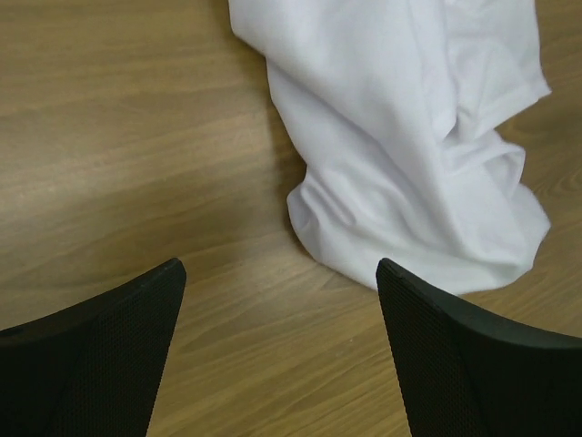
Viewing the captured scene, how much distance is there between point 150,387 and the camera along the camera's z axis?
11.5cm

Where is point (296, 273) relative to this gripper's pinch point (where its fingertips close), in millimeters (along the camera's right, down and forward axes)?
(9, 15, 87)

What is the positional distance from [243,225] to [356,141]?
0.277 feet

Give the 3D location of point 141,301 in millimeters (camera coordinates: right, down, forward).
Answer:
(-47, 24, 109)

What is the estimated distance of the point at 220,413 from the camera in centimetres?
22.3

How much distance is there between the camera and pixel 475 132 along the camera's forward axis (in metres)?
0.245

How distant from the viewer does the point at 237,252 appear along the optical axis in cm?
22.0

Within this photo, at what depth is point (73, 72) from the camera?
7.07 inches

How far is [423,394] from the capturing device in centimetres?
9.9

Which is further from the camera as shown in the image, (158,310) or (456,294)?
(456,294)

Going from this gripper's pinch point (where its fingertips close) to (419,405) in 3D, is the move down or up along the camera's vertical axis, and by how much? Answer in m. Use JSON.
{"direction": "down", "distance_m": 0.034}

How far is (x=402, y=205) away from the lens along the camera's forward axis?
21.9 centimetres

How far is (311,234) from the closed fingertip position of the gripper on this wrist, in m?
0.071

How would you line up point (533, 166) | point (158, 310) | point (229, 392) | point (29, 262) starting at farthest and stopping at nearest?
point (533, 166)
point (229, 392)
point (29, 262)
point (158, 310)

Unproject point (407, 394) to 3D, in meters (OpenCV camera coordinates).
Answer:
(0.037, 0.055, 0.113)

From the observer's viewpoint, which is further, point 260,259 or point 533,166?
point 533,166

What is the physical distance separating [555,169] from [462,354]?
33.8 cm

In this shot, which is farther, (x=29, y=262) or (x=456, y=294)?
(x=456, y=294)

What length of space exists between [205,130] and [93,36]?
0.235 ft

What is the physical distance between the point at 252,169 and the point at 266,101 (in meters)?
0.043

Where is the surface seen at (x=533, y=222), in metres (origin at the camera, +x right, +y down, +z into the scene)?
(0.188, 0.000, 0.277)

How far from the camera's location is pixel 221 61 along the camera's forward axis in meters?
0.207

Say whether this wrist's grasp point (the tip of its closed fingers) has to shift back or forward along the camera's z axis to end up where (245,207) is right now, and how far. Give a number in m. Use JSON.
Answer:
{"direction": "forward", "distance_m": 0.070}

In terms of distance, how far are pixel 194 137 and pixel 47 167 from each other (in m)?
0.075

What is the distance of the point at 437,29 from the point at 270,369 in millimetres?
230

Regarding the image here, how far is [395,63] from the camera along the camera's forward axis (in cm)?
17.9

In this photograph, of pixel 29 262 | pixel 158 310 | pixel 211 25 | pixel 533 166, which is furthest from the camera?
pixel 533 166
